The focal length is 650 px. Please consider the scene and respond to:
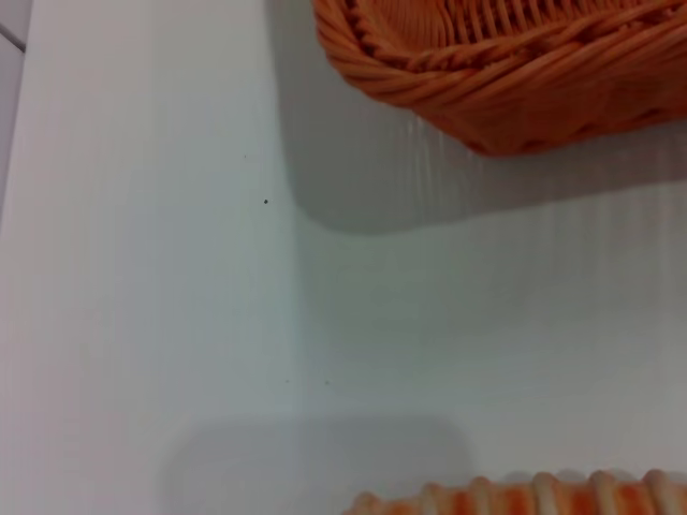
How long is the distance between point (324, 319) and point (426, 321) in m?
0.038

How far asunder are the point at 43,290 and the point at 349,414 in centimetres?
14.3

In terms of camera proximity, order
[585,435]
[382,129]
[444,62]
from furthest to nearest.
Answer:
[382,129] → [585,435] → [444,62]

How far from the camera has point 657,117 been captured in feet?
0.701

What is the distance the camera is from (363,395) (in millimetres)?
234

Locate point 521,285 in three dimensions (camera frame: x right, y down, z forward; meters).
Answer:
(0.065, 0.009, 0.231)

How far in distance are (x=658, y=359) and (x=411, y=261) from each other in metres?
0.088

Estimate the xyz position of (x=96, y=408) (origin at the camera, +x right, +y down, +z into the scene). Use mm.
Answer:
(-94, 58, 258)

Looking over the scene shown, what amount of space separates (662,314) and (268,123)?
165 millimetres

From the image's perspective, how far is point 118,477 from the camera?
248mm

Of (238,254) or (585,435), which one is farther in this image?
(238,254)

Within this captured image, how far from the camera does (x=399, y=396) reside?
9.06 inches

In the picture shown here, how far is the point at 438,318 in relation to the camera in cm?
23.5

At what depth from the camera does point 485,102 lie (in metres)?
0.153

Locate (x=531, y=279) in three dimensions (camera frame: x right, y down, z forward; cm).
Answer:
(6.9, 0.7, 23.0)

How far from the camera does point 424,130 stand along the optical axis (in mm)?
256

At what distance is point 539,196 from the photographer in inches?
9.36

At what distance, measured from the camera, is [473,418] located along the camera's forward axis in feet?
0.729

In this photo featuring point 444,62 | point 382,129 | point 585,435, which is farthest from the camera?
point 382,129

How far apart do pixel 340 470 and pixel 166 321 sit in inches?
3.56

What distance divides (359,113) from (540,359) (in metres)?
0.119

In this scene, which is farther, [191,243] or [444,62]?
[191,243]

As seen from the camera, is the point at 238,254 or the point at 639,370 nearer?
the point at 639,370
